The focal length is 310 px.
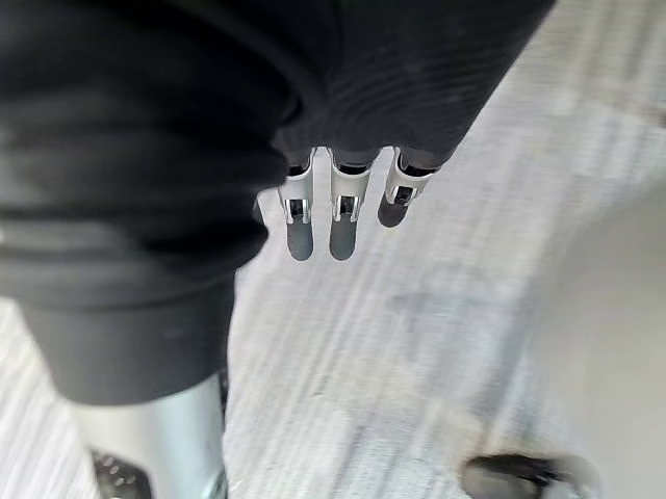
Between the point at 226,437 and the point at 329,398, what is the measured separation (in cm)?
24.7

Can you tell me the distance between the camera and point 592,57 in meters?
0.512

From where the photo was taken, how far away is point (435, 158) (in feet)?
0.359

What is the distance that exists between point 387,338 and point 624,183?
437 mm

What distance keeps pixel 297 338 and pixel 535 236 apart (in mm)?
453

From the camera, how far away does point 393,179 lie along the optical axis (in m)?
0.148

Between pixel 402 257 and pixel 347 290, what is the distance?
120 millimetres

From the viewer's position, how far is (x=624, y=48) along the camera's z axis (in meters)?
0.495

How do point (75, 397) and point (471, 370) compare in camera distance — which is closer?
point (75, 397)

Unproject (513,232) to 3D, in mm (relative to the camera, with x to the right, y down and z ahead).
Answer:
(311, -48, 515)

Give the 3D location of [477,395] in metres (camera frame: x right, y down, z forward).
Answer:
(0.244, 0.213, 0.500)

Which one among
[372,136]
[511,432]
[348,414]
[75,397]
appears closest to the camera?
[75,397]

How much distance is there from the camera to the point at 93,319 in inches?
2.00

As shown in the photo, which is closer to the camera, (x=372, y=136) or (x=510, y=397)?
(x=372, y=136)

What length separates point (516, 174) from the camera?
1.727 feet

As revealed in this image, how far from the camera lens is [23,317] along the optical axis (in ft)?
0.165

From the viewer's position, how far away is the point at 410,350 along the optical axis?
0.542 metres

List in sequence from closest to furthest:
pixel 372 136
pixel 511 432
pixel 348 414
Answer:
pixel 372 136
pixel 511 432
pixel 348 414

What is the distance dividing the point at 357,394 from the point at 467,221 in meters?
0.360

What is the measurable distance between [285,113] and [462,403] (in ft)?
1.845

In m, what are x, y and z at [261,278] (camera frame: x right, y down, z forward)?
(-0.134, 0.035, 0.679)

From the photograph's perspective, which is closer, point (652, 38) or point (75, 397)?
point (75, 397)

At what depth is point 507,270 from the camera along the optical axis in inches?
20.06
